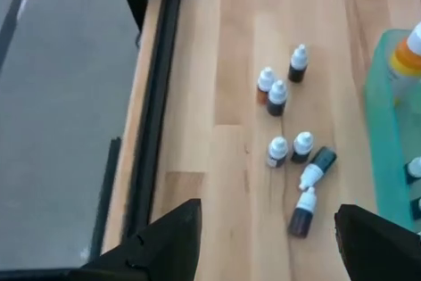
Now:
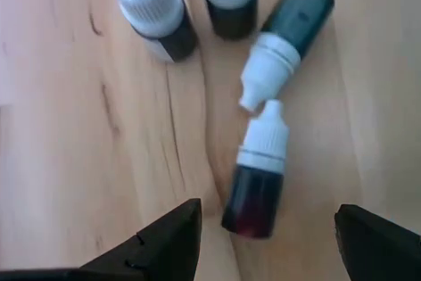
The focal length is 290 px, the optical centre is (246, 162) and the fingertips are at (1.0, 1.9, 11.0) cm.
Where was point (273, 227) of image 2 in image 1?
[307, 234]
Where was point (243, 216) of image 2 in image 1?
[296, 225]
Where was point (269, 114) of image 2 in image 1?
[310, 191]
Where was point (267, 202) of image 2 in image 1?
[305, 223]
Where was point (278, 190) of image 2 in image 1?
[310, 220]
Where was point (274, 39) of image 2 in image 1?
[314, 166]
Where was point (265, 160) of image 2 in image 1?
[307, 206]
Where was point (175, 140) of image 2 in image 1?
[270, 197]
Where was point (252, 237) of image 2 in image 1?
[298, 237]
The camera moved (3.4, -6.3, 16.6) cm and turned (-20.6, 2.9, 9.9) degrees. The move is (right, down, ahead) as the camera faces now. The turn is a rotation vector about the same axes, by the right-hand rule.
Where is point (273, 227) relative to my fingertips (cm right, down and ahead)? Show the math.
Same point in image 1: (307, 234)
Lens distortion: small
With the camera's turn undone = (307, 234) rotated by (20.6, -2.9, -9.9) degrees = (293, 118)
Disparity in y = 118 − 227 = -109 px
Pixels from centre = 118 − 162 = -44 px
Depth = (focal length × move down − pixels from centre × move ahead) / disparity = (290 × (-6.3) − (-44) × 16.6) / (-109) = (-1827 − (-730.4)) / (-109) = -1096.6 / (-109) = 10.1 cm
Right of the camera = (x − centre x) × depth / focal length = (273 − 246) × 10.1 / 290 = 0.9 cm
Down from the camera = (y − centre y) × depth / focal length = (227 − 162) × 10.1 / 290 = 2.3 cm
From the fingertips = (right, down, depth) − fingertips = (0.9, 2.3, 10.1) − (1.0, 1.9, 11.0) = (-0.1, 0.4, -0.9) cm
Would closing now pinch that exact spot? yes
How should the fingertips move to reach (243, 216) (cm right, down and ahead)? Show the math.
Same point in image 1: (296, 225)
Lens distortion: small
With the camera's turn undone = (296, 225) rotated by (20.6, -2.9, -9.9) degrees = (282, 112)
Disparity in y = 112 − 216 = -104 px
Pixels from centre = 112 − 162 = -50 px
Depth = (focal length × move down − pixels from centre × move ahead) / disparity = (290 × (-6.3) − (-50) × 16.6) / (-104) = (-1827 − (-830)) / (-104) = -997 / (-104) = 9.6 cm
Right of the camera = (x − centre x) × depth / focal length = (243 − 246) × 9.6 / 290 = -0.1 cm
Down from the camera = (y − centre y) × depth / focal length = (216 − 162) × 9.6 / 290 = 1.8 cm
From the fingertips = (right, down, depth) − fingertips = (-0.1, 1.8, 9.6) − (1.0, 1.9, 11.0) = (-1.1, -0.1, -1.4) cm
Would closing now pinch that exact spot? yes
